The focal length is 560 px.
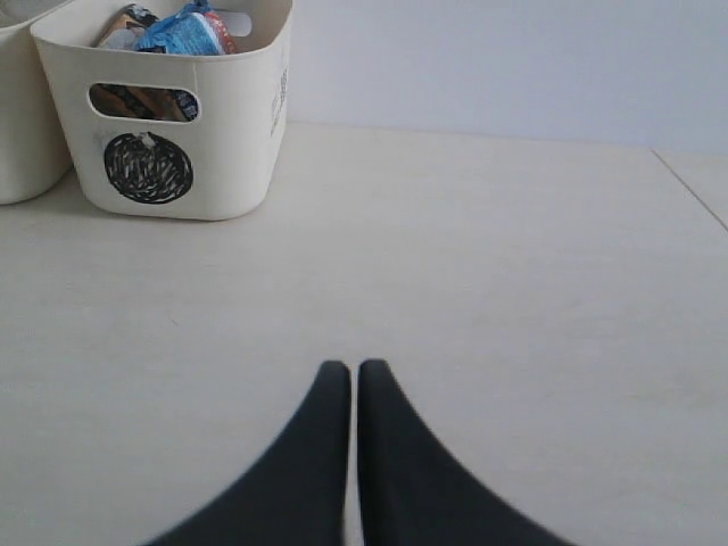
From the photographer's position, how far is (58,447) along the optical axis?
297mm

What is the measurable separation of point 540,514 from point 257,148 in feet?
1.075

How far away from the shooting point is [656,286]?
0.449m

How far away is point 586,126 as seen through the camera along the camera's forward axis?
0.655 m

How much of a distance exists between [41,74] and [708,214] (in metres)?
0.604

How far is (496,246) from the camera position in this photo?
1.574ft

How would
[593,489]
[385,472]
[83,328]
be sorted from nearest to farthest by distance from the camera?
[385,472] < [593,489] < [83,328]

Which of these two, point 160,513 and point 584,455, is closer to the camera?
point 160,513

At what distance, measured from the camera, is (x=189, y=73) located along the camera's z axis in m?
0.386

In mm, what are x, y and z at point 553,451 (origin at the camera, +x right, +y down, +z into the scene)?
(107, 112, 316)

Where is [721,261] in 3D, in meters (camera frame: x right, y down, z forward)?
(0.307, 0.009, 0.484)

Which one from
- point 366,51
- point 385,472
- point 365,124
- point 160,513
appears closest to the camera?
point 385,472

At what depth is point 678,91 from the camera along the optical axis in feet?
2.054

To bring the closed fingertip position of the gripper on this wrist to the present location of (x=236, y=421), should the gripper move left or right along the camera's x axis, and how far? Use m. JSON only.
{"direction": "left", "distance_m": 0.070}

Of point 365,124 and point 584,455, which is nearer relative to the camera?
point 584,455

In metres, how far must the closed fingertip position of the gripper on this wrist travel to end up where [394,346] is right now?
0.256

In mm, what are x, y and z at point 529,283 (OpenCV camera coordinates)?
(130, 26, 439)

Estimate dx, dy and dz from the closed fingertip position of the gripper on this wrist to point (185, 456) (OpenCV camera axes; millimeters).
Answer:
(-92, 77, 177)

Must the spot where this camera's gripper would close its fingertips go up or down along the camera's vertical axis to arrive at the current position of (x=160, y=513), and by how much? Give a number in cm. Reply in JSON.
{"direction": "down", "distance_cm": 9.5}

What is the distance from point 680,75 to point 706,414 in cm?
41.9

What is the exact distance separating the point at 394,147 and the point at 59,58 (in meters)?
0.340

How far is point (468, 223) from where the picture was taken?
506 mm

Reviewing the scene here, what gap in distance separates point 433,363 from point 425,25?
1.267ft

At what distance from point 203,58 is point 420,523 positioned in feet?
1.228

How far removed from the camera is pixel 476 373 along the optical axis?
35.8cm

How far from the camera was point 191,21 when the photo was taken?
491 millimetres

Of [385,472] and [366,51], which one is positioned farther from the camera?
[366,51]
